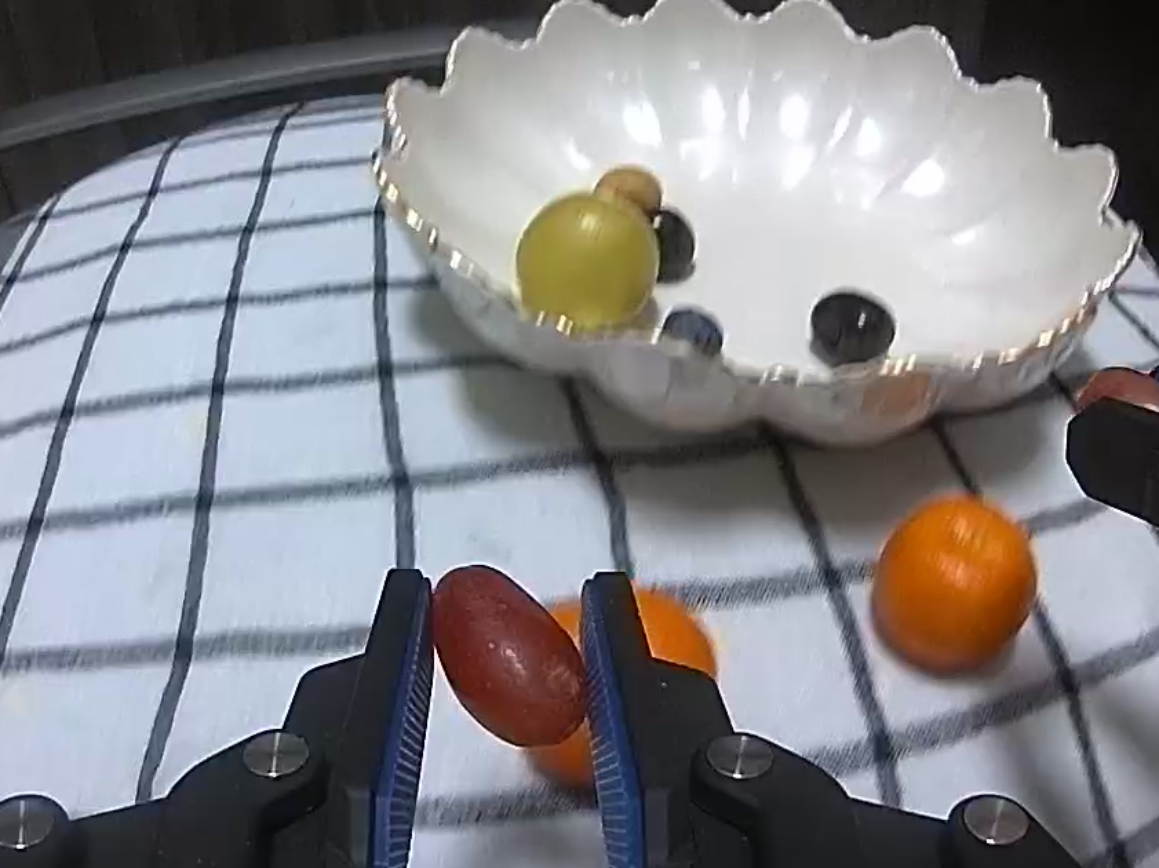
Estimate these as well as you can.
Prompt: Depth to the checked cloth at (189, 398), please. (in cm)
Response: 29 centimetres

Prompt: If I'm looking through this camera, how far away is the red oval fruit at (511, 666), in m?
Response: 0.11 metres

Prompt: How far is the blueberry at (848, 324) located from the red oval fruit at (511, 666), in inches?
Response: 8 inches

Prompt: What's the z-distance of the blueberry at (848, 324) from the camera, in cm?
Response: 26 centimetres

